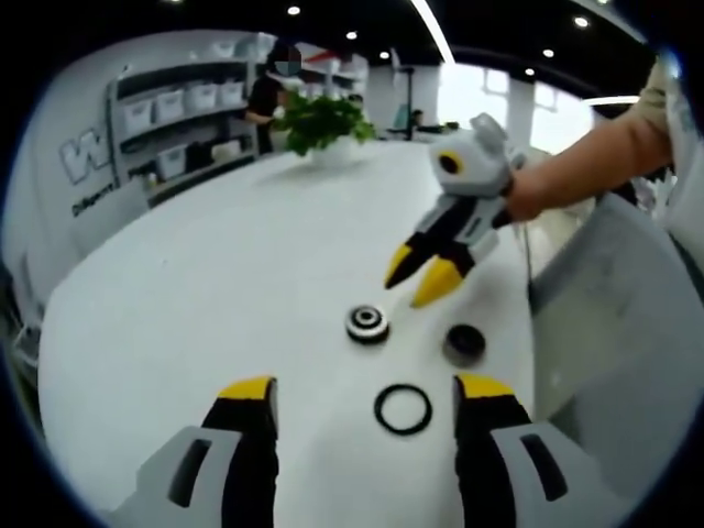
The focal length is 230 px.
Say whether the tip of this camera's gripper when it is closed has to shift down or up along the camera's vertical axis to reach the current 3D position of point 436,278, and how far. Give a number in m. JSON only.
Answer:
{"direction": "up", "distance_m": 0.052}

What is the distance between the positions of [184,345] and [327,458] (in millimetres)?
198

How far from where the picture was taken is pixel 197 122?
168.3cm

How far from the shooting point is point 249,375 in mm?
185

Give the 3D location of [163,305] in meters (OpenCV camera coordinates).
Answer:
(-0.289, 0.050, 0.252)

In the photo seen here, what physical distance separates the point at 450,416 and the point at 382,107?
5.389m

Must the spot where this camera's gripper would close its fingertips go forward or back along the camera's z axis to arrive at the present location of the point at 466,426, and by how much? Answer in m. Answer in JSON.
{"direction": "back", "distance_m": 0.046}

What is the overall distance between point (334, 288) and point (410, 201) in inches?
12.97

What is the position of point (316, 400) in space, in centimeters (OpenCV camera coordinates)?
(-3.6, 10.8, 17.1)

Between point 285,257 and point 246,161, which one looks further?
point 246,161

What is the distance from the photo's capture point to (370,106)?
4.205 meters

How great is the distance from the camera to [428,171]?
789 millimetres

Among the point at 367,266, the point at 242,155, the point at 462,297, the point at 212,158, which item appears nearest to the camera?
the point at 462,297

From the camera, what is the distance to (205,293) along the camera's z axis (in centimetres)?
27.5

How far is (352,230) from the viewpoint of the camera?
1.325ft

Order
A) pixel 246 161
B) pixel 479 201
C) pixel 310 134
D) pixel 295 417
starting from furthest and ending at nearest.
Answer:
1. pixel 246 161
2. pixel 310 134
3. pixel 479 201
4. pixel 295 417

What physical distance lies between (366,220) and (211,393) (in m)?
0.373

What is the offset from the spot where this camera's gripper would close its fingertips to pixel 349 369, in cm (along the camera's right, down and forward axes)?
(-1.3, 2.9, 8.1)

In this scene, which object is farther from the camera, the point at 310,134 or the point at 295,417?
the point at 310,134

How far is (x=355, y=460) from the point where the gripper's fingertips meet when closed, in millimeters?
82

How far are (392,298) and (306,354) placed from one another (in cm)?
11.6

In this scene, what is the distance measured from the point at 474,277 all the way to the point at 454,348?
143 mm

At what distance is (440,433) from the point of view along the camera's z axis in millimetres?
143

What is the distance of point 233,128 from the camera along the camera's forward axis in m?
2.122

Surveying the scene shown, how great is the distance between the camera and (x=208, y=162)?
1744 millimetres

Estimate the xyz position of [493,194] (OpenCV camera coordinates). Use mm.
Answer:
(130, -75, 193)

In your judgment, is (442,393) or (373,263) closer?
(442,393)
